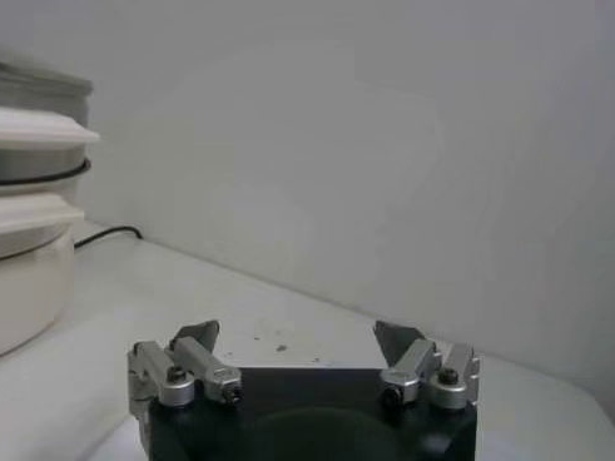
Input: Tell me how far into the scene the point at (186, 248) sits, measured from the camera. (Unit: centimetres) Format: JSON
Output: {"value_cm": 62.3}
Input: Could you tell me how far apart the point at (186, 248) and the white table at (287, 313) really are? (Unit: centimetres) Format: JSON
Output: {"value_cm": 21.2}
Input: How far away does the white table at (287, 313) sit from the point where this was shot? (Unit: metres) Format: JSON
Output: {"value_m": 0.511}
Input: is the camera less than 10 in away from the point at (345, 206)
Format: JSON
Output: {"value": false}
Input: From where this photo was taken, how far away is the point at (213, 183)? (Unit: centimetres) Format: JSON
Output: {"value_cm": 58.7}
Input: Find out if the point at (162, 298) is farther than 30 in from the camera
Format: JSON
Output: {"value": false}
